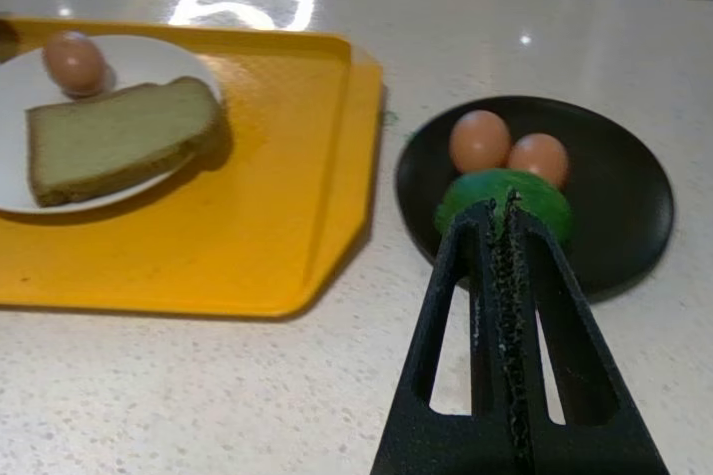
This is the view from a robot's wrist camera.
1. Does the pinkish-brown egg @ [73, 54] stretch wider than 0.029 meters? (Y/N)
Y
2. The black plate is how far from the camera (metres)? Reply in plain English.
0.482 meters, roughly.
3. What's the camera depth reading for the bread (metres)? Reply in plain English.
Its depth is about 0.460 meters.
4. From the camera, how far is the pinkish-brown egg @ [73, 54] (metres)? Reply in plain English.
Close to 0.487 meters.
5. In three-dimensional space, how far apart are the bread @ [113, 139] and the pinkish-brown egg @ [73, 54] (metres)? Reply in plain English.
Best guess: 0.089 meters.
